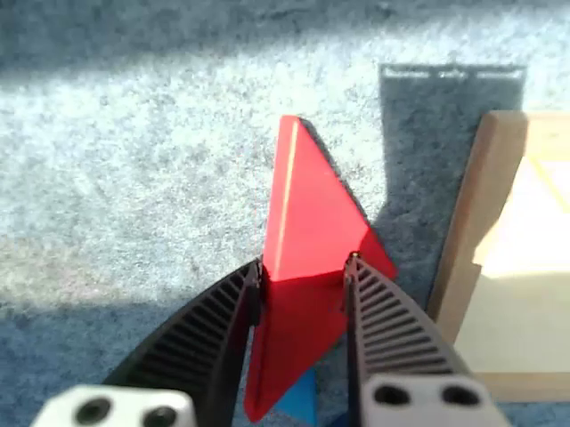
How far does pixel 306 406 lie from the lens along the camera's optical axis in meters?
0.172

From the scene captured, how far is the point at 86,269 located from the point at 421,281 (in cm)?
12.3

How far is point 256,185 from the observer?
12.9 centimetres

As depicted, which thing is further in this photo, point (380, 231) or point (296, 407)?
point (296, 407)

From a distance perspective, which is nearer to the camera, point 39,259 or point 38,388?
point 39,259

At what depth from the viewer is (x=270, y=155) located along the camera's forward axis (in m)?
0.123

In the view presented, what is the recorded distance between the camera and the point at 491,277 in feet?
0.447

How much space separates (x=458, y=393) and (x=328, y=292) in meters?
0.066

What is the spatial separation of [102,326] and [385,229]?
0.390ft

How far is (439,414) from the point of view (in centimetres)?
6.9

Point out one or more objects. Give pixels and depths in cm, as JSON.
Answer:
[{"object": "red triangle", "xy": [307, 223], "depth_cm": 12.5}]

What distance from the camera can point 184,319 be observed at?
0.098 metres

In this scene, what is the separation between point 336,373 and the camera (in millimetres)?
173

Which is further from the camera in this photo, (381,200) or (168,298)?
(168,298)

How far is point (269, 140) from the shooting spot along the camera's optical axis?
0.121 m

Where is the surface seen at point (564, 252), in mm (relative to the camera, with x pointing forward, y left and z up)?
(130, -90, -13)

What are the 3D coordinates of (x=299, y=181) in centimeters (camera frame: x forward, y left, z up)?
(11.8, -0.4, 0.9)

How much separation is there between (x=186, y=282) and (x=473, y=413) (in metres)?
0.107
